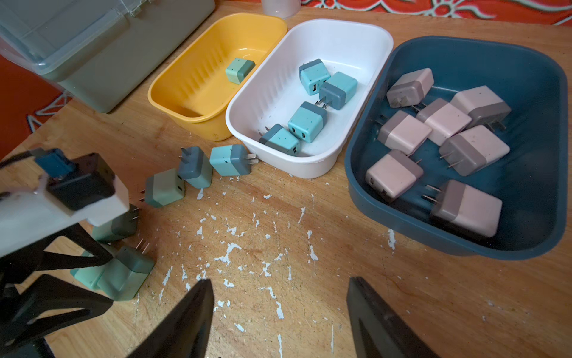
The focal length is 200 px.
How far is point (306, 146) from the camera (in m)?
0.298
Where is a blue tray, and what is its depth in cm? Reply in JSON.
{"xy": [471, 63], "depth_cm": 25.9}
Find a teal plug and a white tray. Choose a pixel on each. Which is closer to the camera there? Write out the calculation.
Teal plug: at (307, 121), depth ≈ 28.5 cm
White tray: at (352, 47), depth ≈ 33.2 cm
Depths: 28.5 < 33.2
Answer: teal plug
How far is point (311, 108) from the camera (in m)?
0.294
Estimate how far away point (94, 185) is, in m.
0.154
